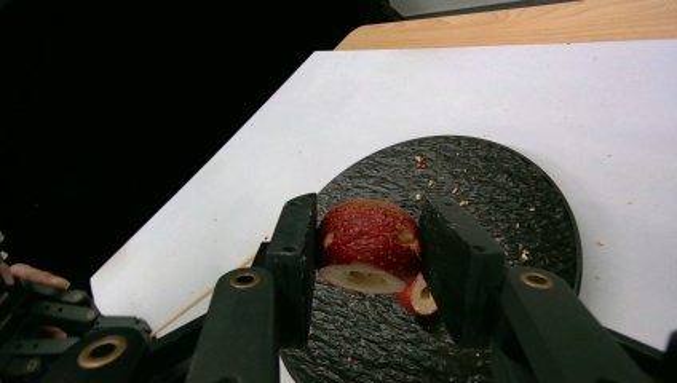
Seen from the camera, point 51,351 lies at a depth of 9.0 inches.
Seen from the camera, point 18,283 lies at a depth of 10.0 inches.
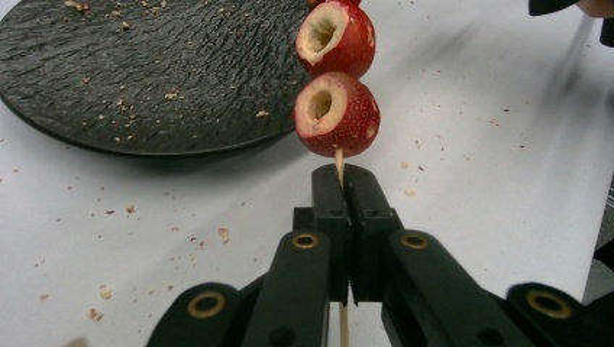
Seen from the camera, point 217,263 lies at a depth of 5.4 inches.
Seen from the camera, point 32,99 lies at a depth of 6.0 inches.
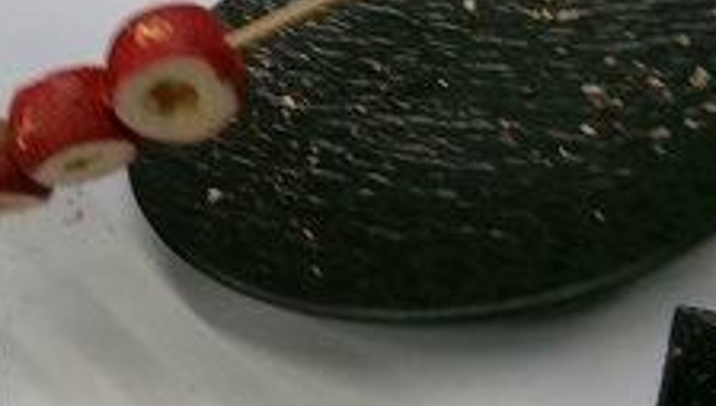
Seen from the camera, point 628,359 lies at a depth of 6.9 inches.
Seen from the camera, point 84,132 lies at a depth of 5.8 inches.
